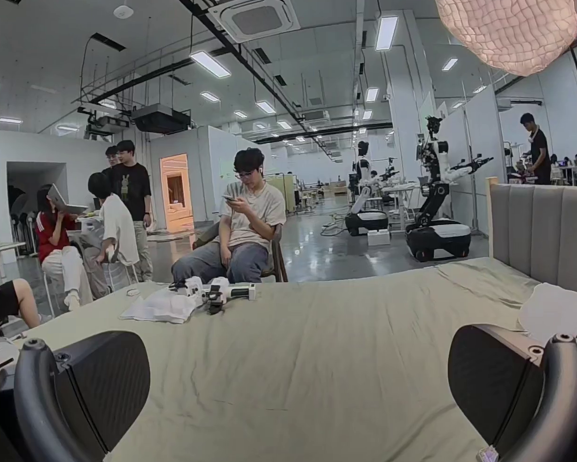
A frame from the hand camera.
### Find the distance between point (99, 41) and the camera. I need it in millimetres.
Roughly 4473 mm.

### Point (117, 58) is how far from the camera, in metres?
I'd estimate 5.386 m.

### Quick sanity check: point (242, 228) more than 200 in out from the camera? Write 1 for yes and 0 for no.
0

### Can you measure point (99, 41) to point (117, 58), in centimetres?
About 91.4 cm apart.

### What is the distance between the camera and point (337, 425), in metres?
That's 0.424 m.

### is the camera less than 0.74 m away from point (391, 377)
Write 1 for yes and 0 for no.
1

